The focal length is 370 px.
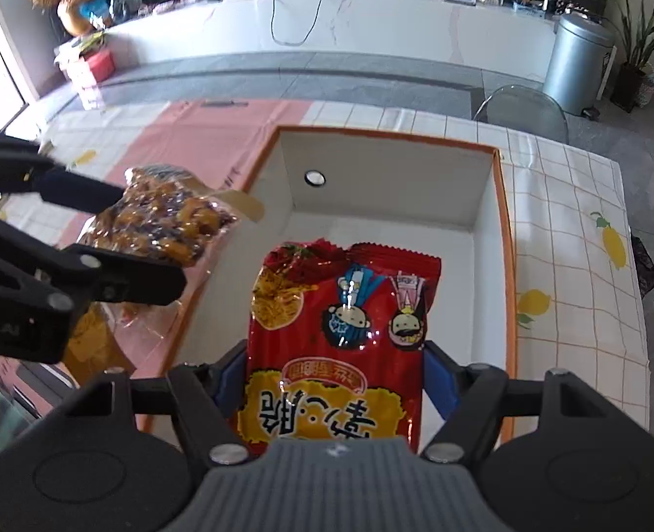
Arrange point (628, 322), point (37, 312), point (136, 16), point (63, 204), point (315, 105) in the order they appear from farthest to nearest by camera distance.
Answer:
1. point (136, 16)
2. point (315, 105)
3. point (628, 322)
4. point (63, 204)
5. point (37, 312)

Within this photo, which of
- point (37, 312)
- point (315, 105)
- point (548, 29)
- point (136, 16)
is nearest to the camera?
point (37, 312)

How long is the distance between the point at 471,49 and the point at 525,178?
1319mm

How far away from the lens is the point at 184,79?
159.7 centimetres

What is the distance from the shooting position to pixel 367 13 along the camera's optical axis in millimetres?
1359

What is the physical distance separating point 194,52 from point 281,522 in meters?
2.209

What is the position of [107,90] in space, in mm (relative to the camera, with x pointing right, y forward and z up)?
(-1340, 1740, 1051)

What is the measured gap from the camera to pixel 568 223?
384mm

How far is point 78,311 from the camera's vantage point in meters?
0.095

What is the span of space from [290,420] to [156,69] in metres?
2.258

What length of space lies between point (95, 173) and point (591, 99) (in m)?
1.729

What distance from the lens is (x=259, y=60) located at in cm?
159.5

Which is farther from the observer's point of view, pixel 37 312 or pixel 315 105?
pixel 315 105

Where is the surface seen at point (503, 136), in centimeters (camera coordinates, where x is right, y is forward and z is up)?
(26.5, 48.5, 19.5)

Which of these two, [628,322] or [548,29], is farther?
[548,29]

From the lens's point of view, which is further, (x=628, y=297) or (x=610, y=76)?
(x=610, y=76)

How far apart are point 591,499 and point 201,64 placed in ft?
6.912

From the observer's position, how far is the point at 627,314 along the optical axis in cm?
32.3

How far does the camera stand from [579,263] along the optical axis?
35.3 centimetres

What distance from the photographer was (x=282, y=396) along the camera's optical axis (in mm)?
121

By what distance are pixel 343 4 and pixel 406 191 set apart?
146.8 centimetres

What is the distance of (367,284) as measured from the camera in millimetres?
136

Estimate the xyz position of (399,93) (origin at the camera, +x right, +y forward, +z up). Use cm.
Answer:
(27.9, 130.9, 67.7)
